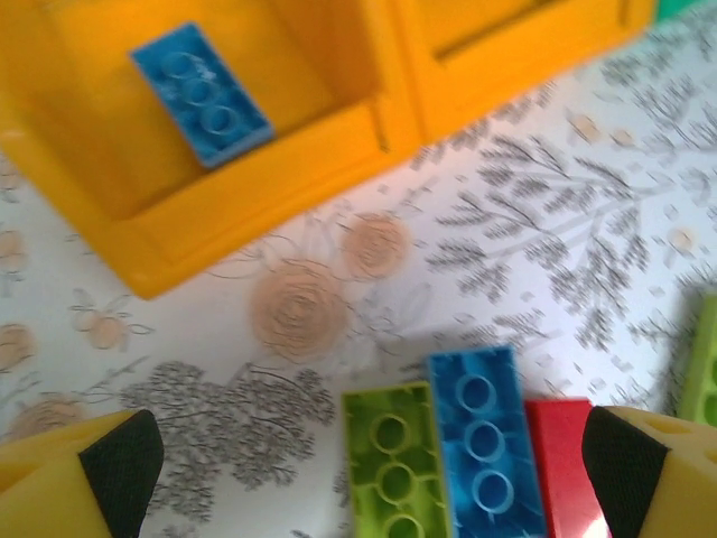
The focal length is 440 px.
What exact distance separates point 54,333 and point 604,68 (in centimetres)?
28.2

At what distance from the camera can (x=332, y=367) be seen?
0.176 meters

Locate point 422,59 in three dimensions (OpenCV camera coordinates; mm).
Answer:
(21, -73, 151)

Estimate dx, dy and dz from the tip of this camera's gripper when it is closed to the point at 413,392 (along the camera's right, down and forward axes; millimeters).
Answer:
(16, 9, 60)

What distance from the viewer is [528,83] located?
0.589ft

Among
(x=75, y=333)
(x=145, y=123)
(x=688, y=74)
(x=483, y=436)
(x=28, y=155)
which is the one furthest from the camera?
(x=688, y=74)

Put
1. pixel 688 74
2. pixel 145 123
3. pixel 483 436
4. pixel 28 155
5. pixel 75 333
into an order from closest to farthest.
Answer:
1. pixel 28 155
2. pixel 483 436
3. pixel 75 333
4. pixel 145 123
5. pixel 688 74

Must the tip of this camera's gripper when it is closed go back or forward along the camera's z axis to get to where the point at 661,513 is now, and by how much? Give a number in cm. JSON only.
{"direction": "back", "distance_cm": 2.3}

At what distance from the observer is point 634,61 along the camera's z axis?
0.727ft

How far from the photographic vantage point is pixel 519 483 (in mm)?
148

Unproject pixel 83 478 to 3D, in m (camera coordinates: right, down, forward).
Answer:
(-0.046, 0.034, 0.071)

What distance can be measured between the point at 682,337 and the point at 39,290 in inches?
10.69

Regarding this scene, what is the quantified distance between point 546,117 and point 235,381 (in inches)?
7.36

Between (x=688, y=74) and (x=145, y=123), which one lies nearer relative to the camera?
(x=145, y=123)

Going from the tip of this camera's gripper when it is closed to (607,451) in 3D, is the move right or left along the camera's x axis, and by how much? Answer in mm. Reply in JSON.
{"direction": "right", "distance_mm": 47}

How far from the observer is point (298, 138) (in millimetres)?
152

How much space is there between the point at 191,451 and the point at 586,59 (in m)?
0.229

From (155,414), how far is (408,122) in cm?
14.8

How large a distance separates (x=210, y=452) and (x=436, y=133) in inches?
5.91

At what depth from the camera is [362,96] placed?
172mm

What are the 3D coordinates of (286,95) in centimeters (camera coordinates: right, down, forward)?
(-3.6, -8.2, 20.5)

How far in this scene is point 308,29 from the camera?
0.192 metres

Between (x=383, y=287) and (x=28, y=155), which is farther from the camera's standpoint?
(x=383, y=287)

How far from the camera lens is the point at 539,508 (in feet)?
0.466

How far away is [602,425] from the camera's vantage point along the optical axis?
0.087m

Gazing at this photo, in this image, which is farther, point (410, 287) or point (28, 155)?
point (410, 287)

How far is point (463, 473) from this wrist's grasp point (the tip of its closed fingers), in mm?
76
